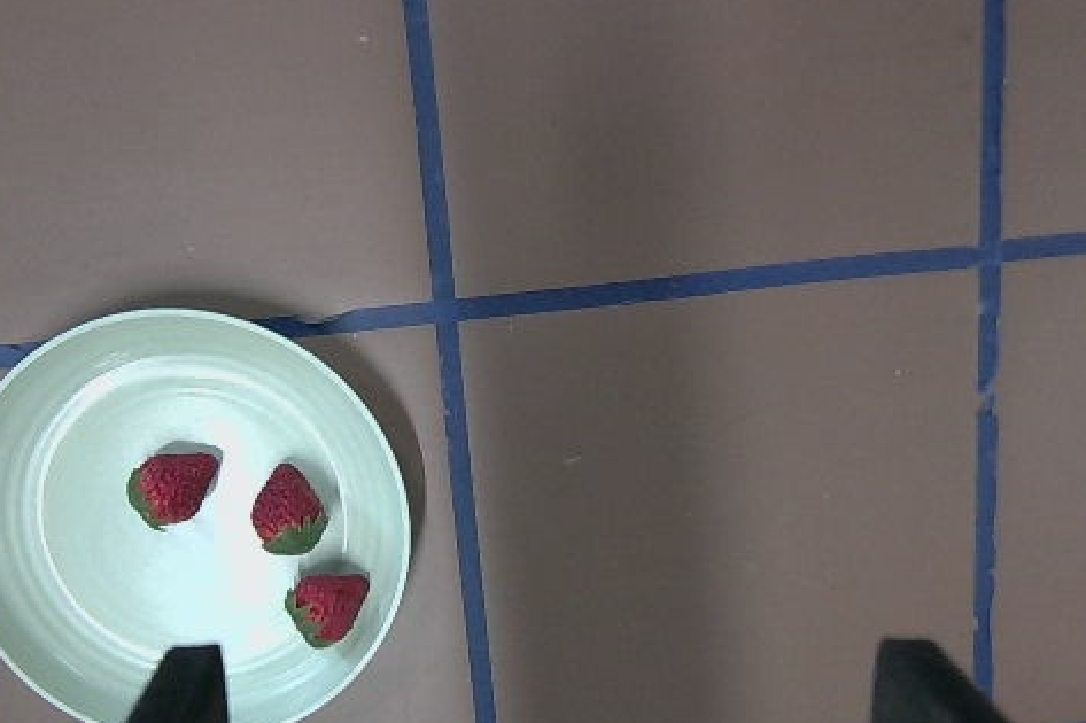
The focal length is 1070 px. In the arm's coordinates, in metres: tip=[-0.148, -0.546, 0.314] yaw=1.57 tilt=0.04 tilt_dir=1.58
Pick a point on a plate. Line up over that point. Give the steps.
Plate: pixel (81, 591)
Spot straight below the gripper: (487, 347)
Offset right in the image ~ -0.179 m
Offset up in the image ~ -0.103 m
Image right, in the arm's axes = (cos(yaw), sin(yaw)) = (cos(1.57), sin(1.57)) = (0.001, 1.000)
Image up, in the arm's axes = (-sin(yaw), cos(yaw)) = (-1.000, 0.001)
Move = offset right * image right + offset up * image up = -0.179 * (0.001, 1.000) + (-0.103) * (-1.000, 0.001) = (0.103, -0.179) m
Goal = tip + move = (-0.148, -0.546) + (0.103, -0.179) = (-0.045, -0.725) m
Distance to move = sqrt(0.103**2 + (-0.179)**2) = 0.207 m
Lined up before moving (within 0.02 m)? 0.207 >= 0.02, so no
